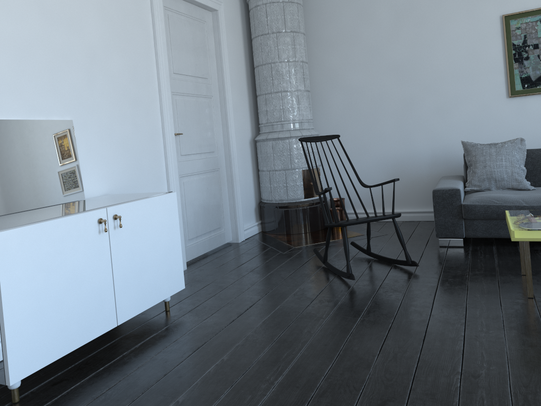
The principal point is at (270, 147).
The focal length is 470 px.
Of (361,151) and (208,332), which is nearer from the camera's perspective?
(208,332)

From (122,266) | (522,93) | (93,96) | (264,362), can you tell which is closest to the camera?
(264,362)

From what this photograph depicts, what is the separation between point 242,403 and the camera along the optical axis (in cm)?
180

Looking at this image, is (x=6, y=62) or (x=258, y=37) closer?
(x=6, y=62)

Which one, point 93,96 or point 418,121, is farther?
point 418,121

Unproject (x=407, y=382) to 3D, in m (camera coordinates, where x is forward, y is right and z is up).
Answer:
(1.84, 0.54, -0.93)

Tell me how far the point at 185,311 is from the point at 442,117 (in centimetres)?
334

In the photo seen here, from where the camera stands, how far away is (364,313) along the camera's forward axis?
2.57m

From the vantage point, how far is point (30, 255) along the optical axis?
197cm

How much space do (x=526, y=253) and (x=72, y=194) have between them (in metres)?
2.65

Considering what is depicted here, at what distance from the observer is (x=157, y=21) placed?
3.76 m

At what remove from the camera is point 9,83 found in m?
2.55

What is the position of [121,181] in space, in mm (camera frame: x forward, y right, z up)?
(3284, -1053, -240)

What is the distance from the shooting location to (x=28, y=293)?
195cm

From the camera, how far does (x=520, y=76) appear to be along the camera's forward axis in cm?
455

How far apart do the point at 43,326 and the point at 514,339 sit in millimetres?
2095

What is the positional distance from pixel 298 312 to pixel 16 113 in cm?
194

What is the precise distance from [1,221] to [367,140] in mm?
4360

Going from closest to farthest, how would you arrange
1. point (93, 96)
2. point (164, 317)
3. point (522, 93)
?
point (164, 317) → point (93, 96) → point (522, 93)

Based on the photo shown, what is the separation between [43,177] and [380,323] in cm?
203

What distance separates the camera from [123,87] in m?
3.37

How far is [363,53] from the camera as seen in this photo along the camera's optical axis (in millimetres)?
5165

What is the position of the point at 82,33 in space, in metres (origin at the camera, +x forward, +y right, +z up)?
(3.06, -1.24, 0.75)
